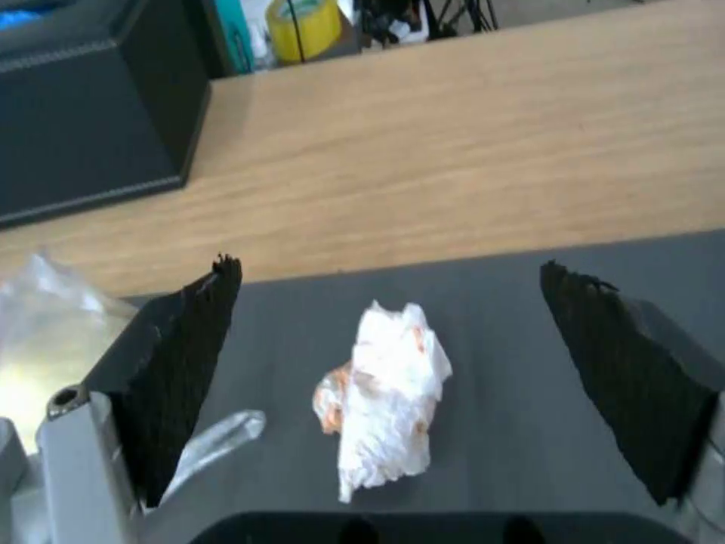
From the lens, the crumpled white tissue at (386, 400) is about 0.15 metres away.
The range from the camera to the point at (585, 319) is 0.10 metres.
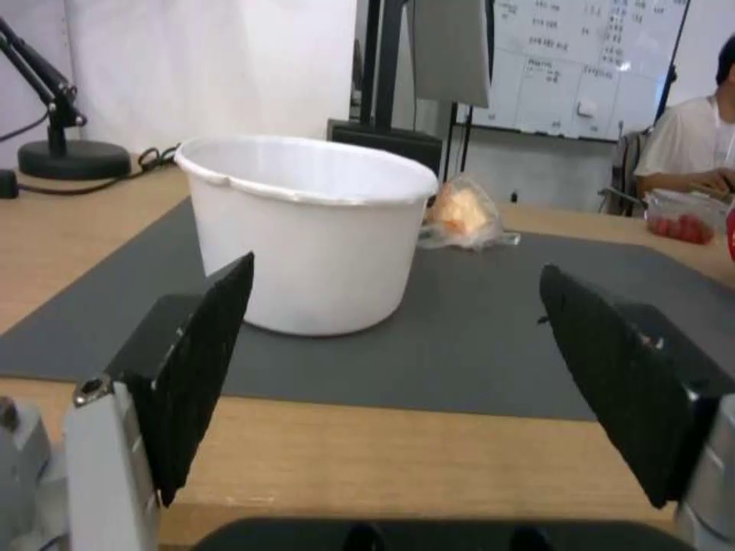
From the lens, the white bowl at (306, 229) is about 0.25 metres away.
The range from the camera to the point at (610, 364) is 0.10 metres.
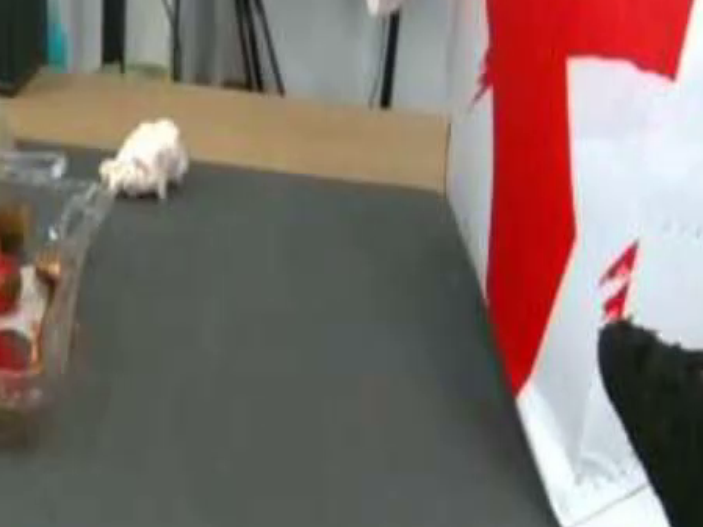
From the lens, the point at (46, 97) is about 0.71 metres away.
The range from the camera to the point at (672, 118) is 0.27 metres.
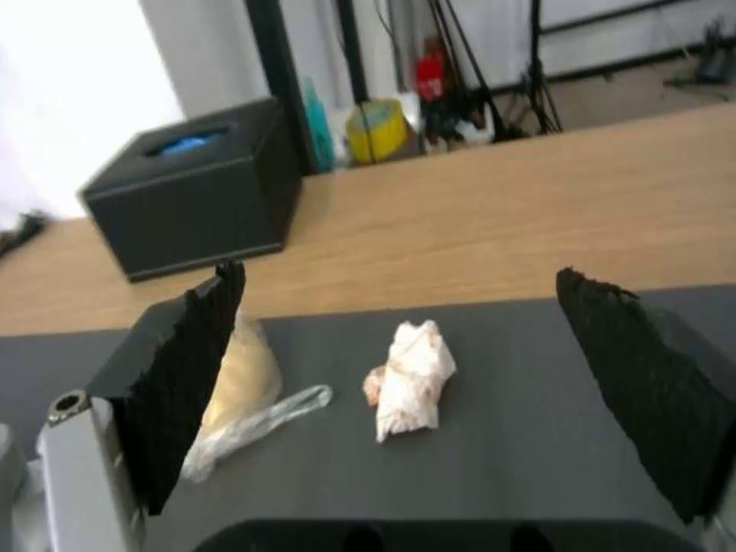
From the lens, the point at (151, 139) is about 0.45 metres away.
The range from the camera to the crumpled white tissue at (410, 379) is 0.23 metres.
